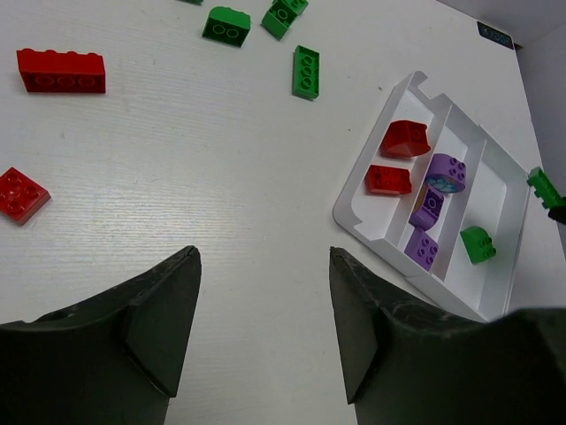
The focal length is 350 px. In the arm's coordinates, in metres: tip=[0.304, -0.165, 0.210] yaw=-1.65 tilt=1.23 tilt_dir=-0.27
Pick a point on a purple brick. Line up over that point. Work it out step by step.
Purple brick: at (421, 248)
Where the gripper would land: (172, 290)
Offset right in the image ≈ 0.288 m
Offset up in the image ≈ 0.060 m
Image right, in the arm's axes = (cos(yaw), sin(yaw)) = (cos(-1.65), sin(-1.65)) = (-0.079, -0.997)
Image up, in the arm's axes = (-sin(yaw), cos(yaw)) = (0.997, -0.079)
Move = offset right × image right + offset up × image up = 0.288 × (-0.079, -0.997) + 0.060 × (0.997, -0.079) = (0.037, -0.292) m
Goal = tip + move = (0.304, -0.165) + (0.037, -0.292) = (0.341, -0.457) m
Length of the move = √(0.037² + (-0.292)²) = 0.294 m
Lined up to begin with (within 0.02 m)? 0.294 ≥ 0.02, so no
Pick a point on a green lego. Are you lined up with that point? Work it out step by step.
Green lego: at (228, 26)
Where the gripper would land: (172, 290)
Offset right in the image ≈ 0.028 m
Offset up in the image ≈ 0.285 m
Image right, in the arm's axes = (cos(yaw), sin(yaw)) = (cos(-1.65), sin(-1.65)) = (-0.079, -0.997)
Image up, in the arm's axes = (-sin(yaw), cos(yaw)) = (0.997, -0.079)
Move = offset right × image right + offset up × image up = 0.028 × (-0.079, -0.997) + 0.285 × (0.997, -0.079) = (0.282, -0.050) m
Goal = tip + move = (0.304, -0.165) + (0.282, -0.050) = (0.586, -0.215) m
Length of the move = √(0.282² + (-0.050)²) = 0.286 m
Lined up (within 0.02 m)? 0.286 ≥ 0.02, so no
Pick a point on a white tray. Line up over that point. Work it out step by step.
White tray: at (472, 291)
Where the gripper would land: (172, 290)
Offset right in the image ≈ 0.406 m
Offset up in the image ≈ 0.013 m
Image right, in the arm's axes = (cos(yaw), sin(yaw)) = (cos(-1.65), sin(-1.65)) = (-0.079, -0.997)
Image up, in the arm's axes = (-sin(yaw), cos(yaw)) = (0.997, -0.079)
Move = offset right × image right + offset up × image up = 0.406 × (-0.079, -0.997) + 0.013 × (0.997, -0.079) = (-0.019, -0.406) m
Goal = tip + move = (0.304, -0.165) + (-0.019, -0.406) = (0.285, -0.571) m
Length of the move = √((-0.019)² + (-0.406)²) = 0.406 m
Lined up to begin with (within 0.02 m)? 0.406 ≥ 0.02, so no
